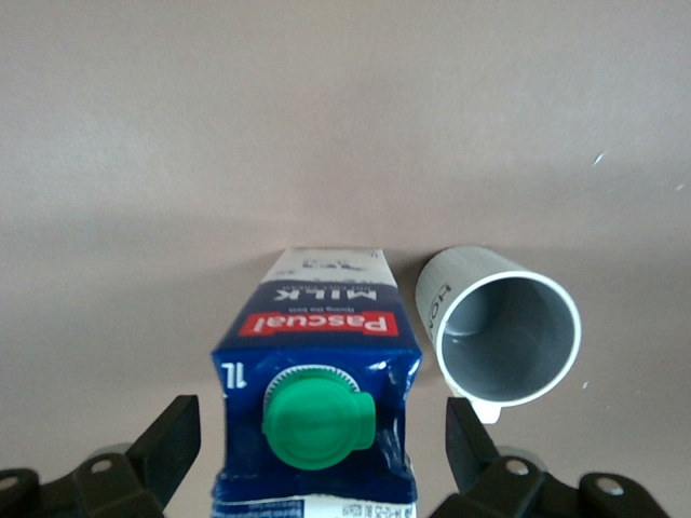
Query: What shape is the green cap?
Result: The green cap is round, with a small tab sticking out on one side.
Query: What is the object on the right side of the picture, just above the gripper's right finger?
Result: It is a white mug with a grey inside.
Query: The milk near (319, 323) closer than point (524, 289)?
Result: Yes.
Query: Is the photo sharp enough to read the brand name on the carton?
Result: Yes, the brand name Pascual can be read, though it appears upside down.
